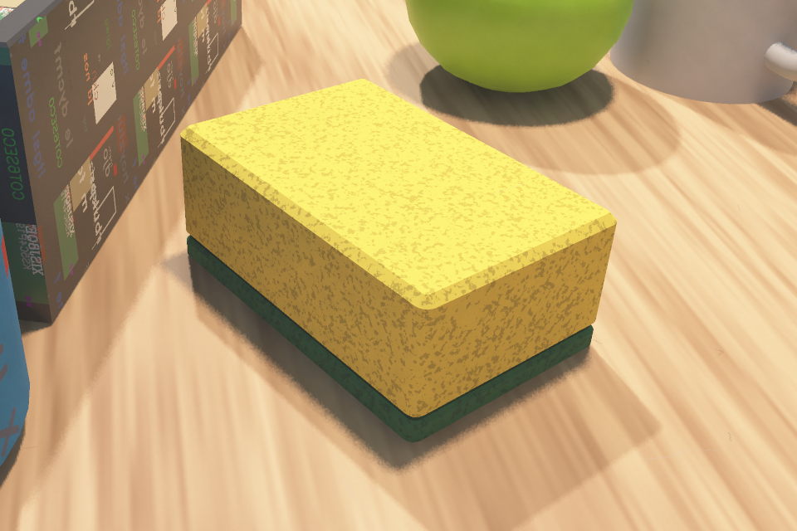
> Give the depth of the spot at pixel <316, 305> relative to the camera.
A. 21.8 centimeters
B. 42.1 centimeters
A
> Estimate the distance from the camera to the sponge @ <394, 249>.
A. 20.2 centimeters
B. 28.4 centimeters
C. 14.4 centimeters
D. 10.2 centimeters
A
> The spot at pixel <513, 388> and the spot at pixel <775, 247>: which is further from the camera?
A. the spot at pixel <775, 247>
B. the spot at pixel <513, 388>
A
